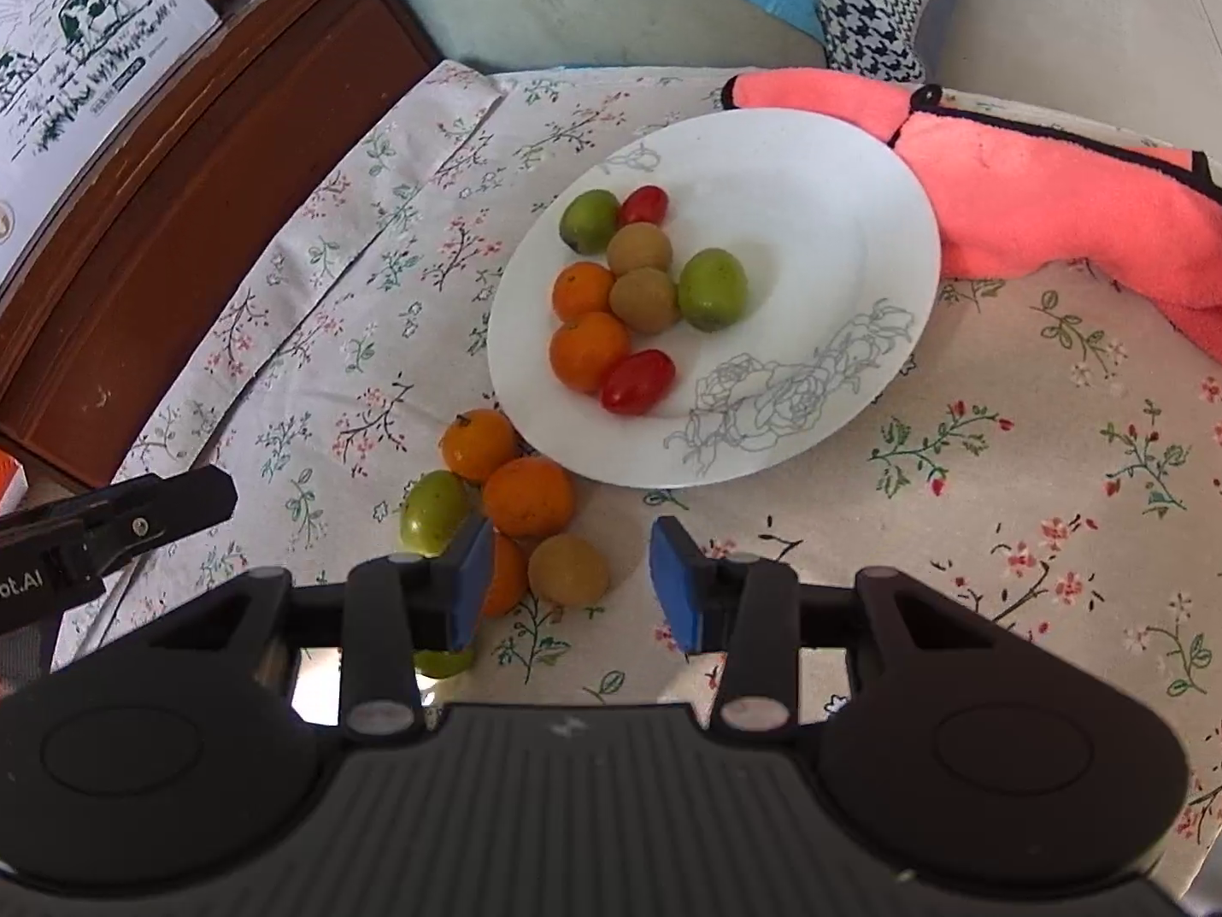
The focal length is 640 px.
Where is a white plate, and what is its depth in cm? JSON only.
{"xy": [829, 224], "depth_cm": 25.3}
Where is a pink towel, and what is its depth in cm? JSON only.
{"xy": [1024, 197], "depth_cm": 19.0}
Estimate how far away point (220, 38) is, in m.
0.34
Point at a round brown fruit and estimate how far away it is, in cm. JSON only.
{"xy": [643, 302], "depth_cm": 25.2}
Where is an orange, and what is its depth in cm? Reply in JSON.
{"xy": [591, 343], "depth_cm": 25.1}
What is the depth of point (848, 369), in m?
0.21
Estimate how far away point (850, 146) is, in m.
0.26
